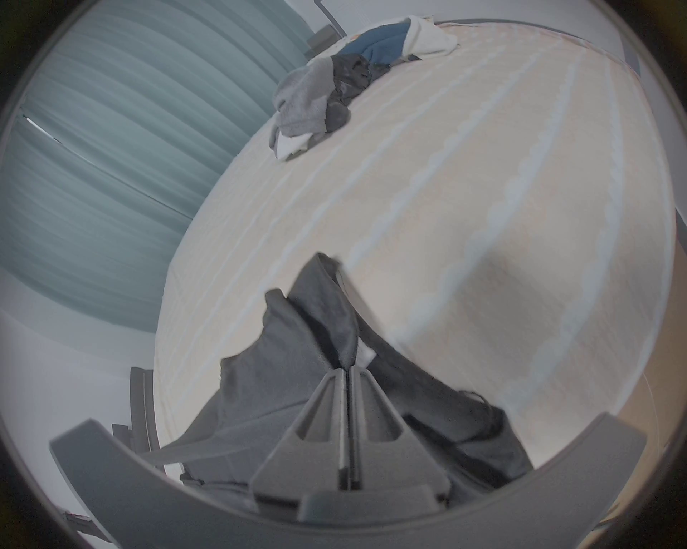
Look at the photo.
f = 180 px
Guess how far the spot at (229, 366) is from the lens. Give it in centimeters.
18.9 cm.
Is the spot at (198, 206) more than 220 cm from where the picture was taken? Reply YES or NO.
NO.
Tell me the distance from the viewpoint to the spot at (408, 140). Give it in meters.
0.173 m.
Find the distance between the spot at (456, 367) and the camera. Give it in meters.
0.093 m.
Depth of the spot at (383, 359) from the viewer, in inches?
4.4 in.
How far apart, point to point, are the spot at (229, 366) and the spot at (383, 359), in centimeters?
18.8 cm.
